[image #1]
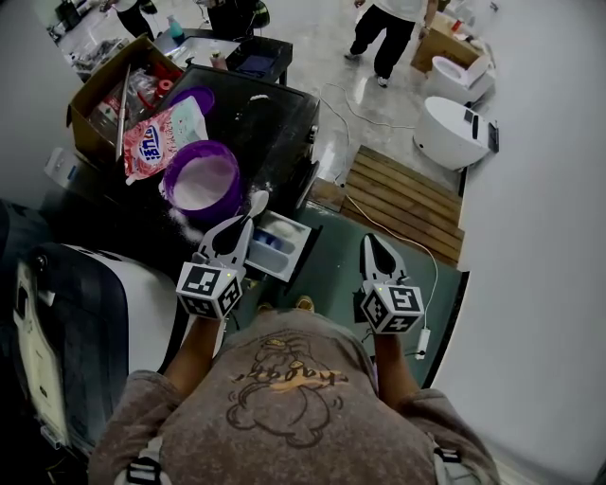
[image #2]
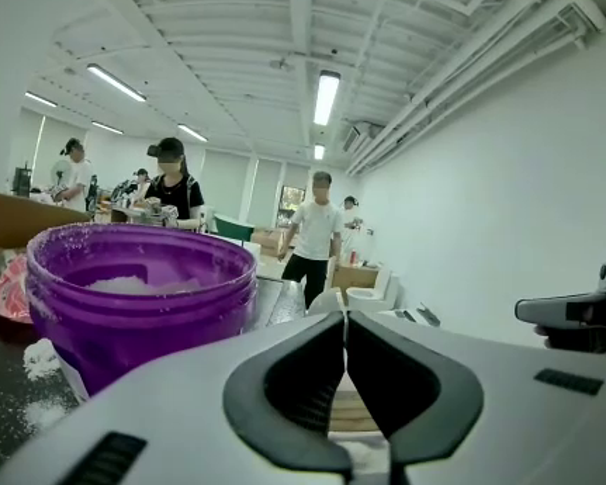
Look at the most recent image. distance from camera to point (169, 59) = 1.92 metres
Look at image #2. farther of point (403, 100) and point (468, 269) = point (403, 100)
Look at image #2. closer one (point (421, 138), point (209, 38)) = point (209, 38)
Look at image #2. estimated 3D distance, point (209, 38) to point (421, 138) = 2.86 metres
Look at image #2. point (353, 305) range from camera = 2.50 metres
